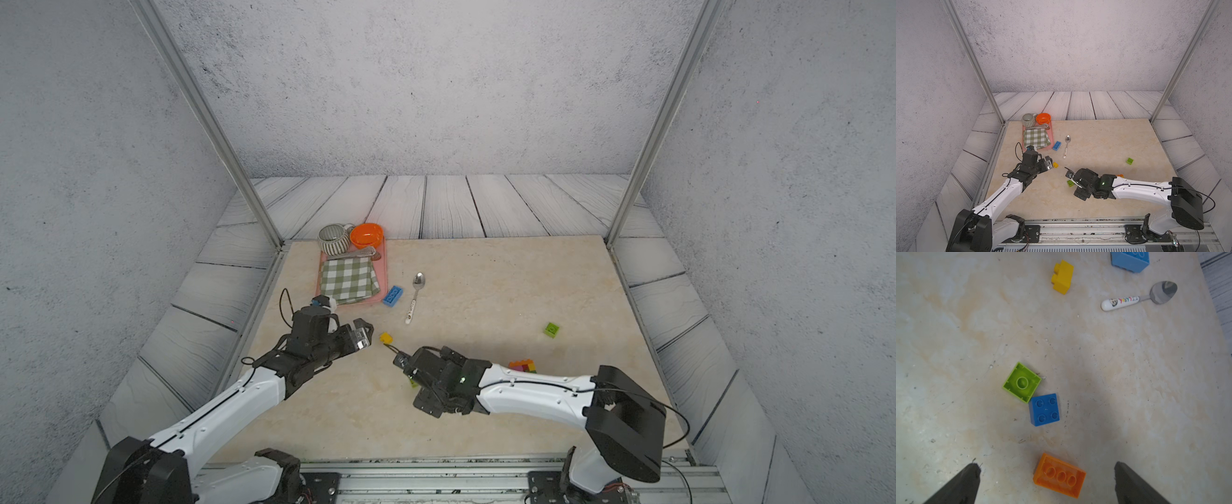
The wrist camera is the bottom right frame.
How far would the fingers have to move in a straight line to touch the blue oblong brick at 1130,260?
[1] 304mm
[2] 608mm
1
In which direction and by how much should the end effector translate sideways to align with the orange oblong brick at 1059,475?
right 14mm
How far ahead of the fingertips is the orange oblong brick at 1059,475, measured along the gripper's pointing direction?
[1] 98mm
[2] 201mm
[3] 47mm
3
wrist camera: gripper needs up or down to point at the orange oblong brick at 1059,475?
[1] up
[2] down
2
